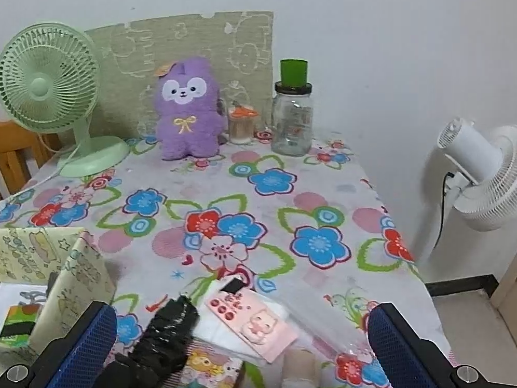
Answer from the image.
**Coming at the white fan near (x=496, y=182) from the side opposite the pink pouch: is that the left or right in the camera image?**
right

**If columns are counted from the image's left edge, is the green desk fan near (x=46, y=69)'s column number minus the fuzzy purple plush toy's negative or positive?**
negative

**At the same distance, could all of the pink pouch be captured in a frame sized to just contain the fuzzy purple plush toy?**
yes

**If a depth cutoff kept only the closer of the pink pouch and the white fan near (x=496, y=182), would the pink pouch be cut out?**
no

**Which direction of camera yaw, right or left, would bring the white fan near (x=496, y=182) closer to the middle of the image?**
right

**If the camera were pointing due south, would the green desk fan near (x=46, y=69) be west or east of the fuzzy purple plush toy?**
east

